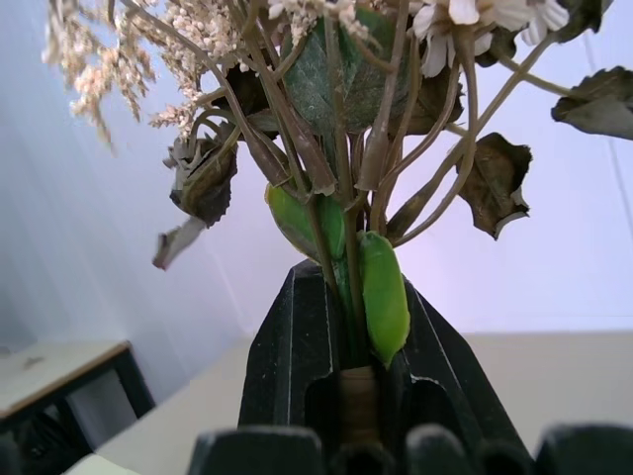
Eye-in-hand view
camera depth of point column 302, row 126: 8.3 cm
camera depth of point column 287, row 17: 8.1 cm
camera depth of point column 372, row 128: 8.0 cm
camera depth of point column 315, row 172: 8.0 cm
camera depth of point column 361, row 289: 7.4 cm
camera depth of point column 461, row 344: 6.9 cm
